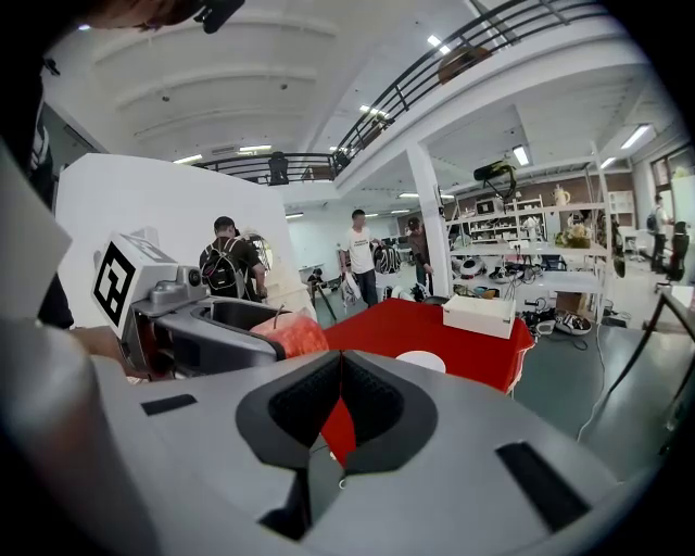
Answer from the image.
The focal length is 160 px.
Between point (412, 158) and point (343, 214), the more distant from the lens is point (343, 214).
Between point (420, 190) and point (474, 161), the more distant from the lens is point (474, 161).
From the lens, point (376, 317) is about 2.6 feet away.
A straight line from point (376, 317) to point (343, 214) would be 16.9 feet long.
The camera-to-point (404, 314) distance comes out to 2.5 feet.
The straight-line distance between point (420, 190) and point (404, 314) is 6.9 feet.
